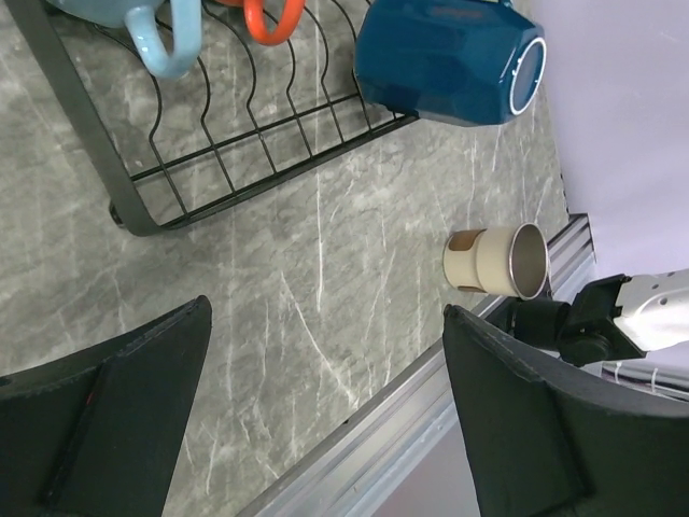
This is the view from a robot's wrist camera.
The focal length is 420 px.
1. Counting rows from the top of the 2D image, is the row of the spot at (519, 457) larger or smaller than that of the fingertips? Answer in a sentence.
The row number is larger for the spot at (519, 457).
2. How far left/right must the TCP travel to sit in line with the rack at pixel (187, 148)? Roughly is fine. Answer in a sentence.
The lateral move that lines the hand up with the rack is 10 cm left.
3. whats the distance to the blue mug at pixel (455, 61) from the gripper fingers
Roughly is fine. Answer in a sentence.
The distance separating the blue mug at pixel (455, 61) from the fingertips is 20 cm.
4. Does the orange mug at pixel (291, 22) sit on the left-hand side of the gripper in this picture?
yes
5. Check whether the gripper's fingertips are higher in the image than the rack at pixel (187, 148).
No.
